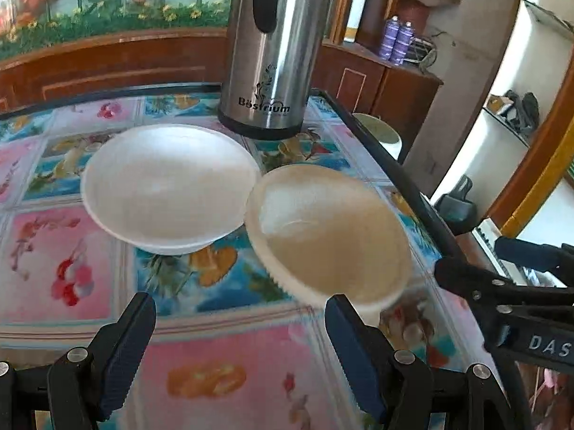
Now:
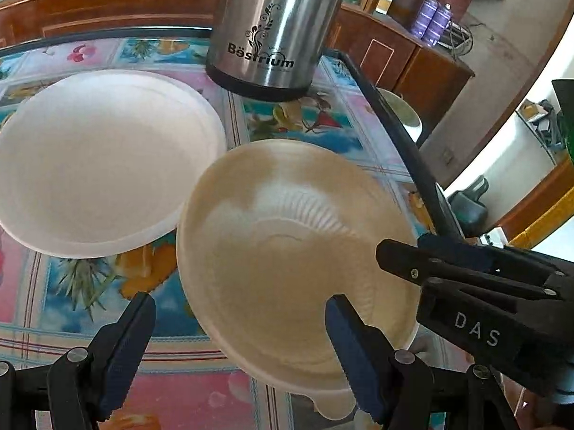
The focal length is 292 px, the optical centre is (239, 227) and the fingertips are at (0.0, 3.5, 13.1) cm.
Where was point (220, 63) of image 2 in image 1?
[231, 113]
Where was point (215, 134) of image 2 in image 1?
[251, 166]
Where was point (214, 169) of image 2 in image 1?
[256, 191]
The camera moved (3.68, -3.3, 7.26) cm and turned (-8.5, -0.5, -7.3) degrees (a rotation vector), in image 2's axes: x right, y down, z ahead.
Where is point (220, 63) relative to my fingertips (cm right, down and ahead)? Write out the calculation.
Match in image 1: (231, 113)
Lens distortion: too large to triangulate
Depth by eye ≈ 26.6 cm
Right of the camera ≈ -2.0 cm
Down from the camera ≈ -16.8 cm
Offset = (right, down, depth) − fingertips = (-2.0, -16.8, 26.6) − (0.0, 3.5, 13.1) = (-2.0, -20.3, 13.5) cm
Between the fingers? no
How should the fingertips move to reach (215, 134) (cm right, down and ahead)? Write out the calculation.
Match in image 1: (251, 166)
Lens distortion: small
Corrected for the turn = (251, 166) rotated by (8.5, 0.5, 7.3) degrees = (265, 121)
Shift in x = 265 − 215 = 50 px
Pixels from centre = 265 − 239 = 26 px
Depth = (focal length × move right − pixels from centre × move ahead) ÷ shift = (292 × 3.68 − 26 × 7.26) ÷ 50 = (1074.56 − 188.76) ÷ 50 = 885.8 ÷ 50 = 17.7 cm
Right of the camera ≈ -1.5 cm
Down from the camera ≈ -5.9 cm
Offset = (right, down, depth) − fingertips = (-1.5, -5.9, 17.7) − (0.0, 3.5, 13.1) = (-1.5, -9.4, 4.6) cm
Between the fingers? no
